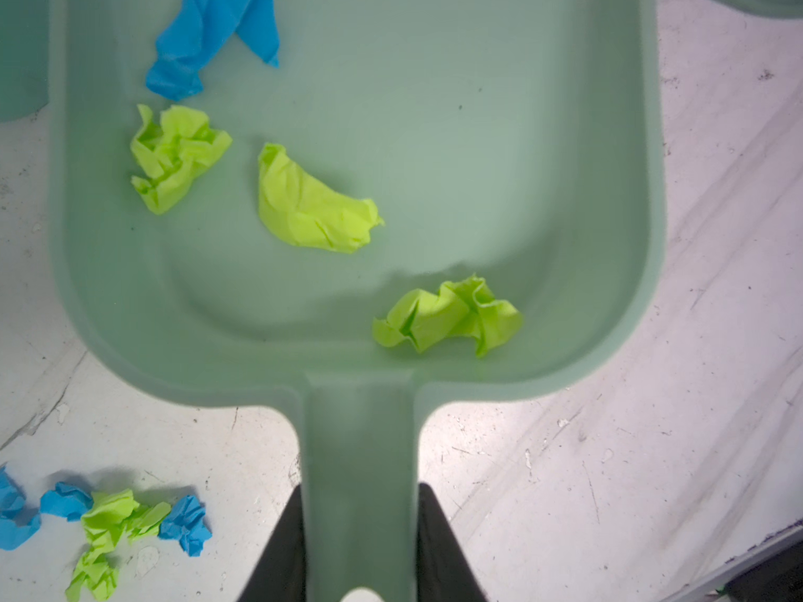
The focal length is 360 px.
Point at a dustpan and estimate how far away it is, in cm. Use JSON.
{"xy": [473, 110], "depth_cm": 10.0}
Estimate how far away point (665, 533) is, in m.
0.25
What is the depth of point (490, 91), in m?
0.10
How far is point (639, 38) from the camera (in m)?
0.08
